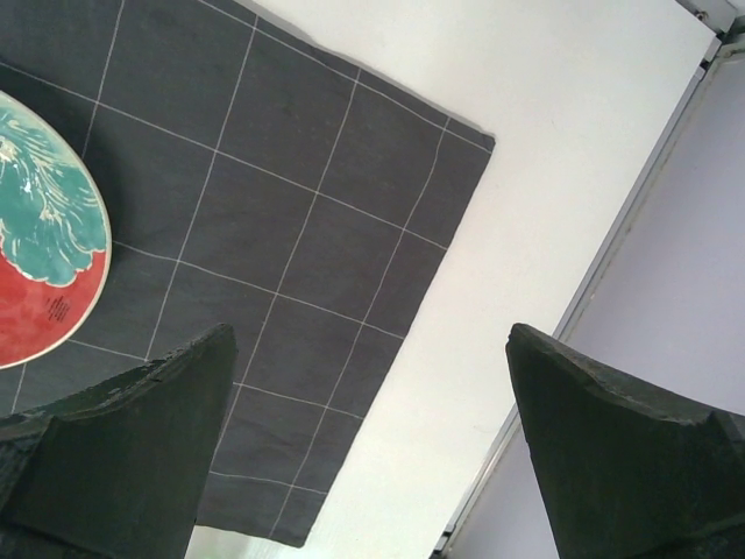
Which way to the plate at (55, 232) from the tool tip, left or right? Left.
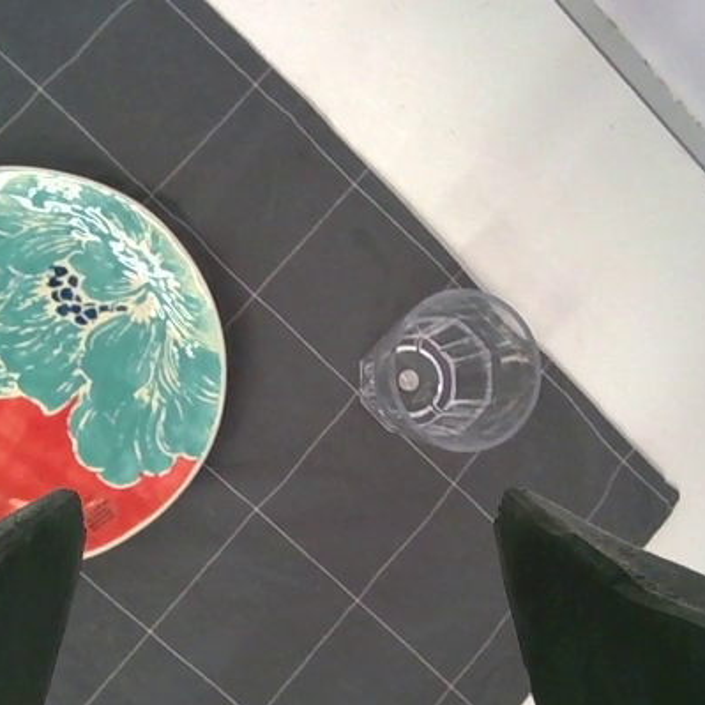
Which way to the plate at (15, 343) from the tool tip, left or right? Left.
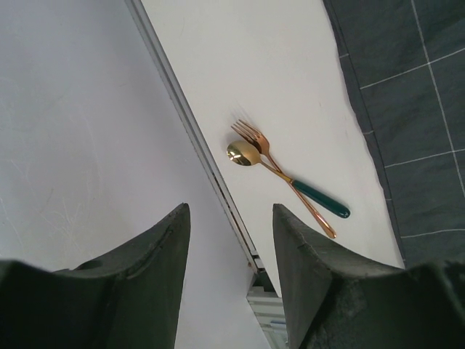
Which way to the spoon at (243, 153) from the tool tip, left or right? Right.
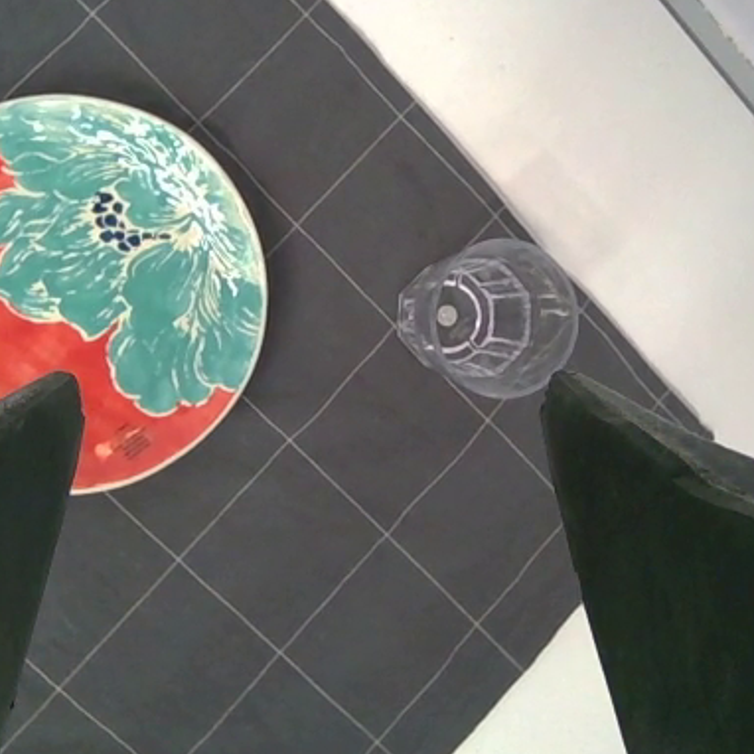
Which way to the plate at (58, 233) from the tool tip, left or right? Left.
